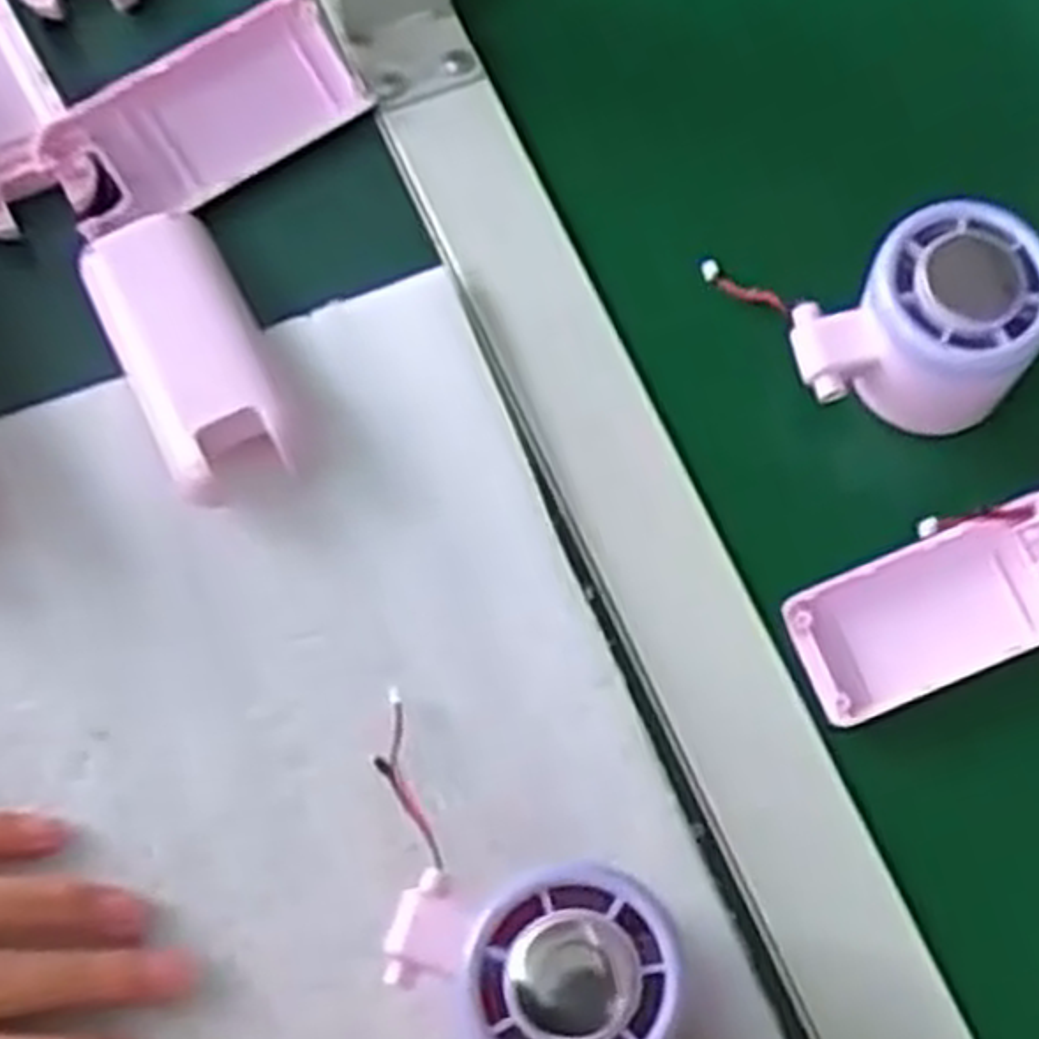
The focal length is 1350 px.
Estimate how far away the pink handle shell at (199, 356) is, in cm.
41.8
